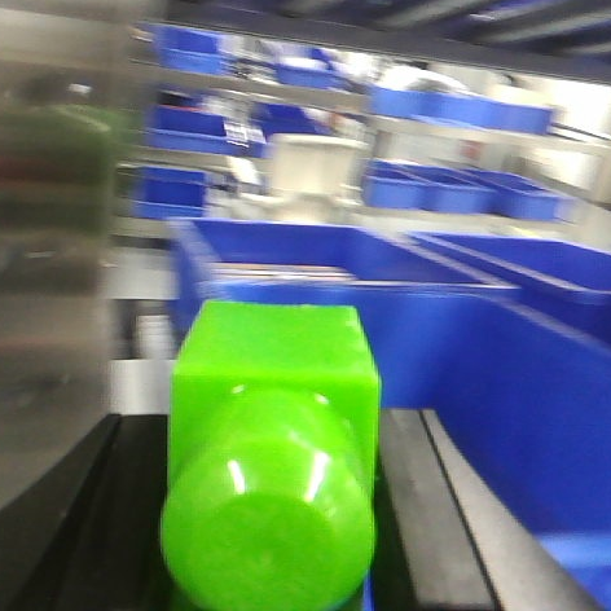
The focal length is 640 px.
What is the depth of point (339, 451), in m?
0.09
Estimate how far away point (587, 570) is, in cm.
27.4
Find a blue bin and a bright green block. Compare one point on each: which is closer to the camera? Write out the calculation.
Blue bin: pixel (508, 377), depth ≈ 69.5 cm
Bright green block: pixel (269, 443), depth ≈ 8.7 cm
Comparison: 8.7 < 69.5
Closer to the camera: bright green block
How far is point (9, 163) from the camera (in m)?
0.23
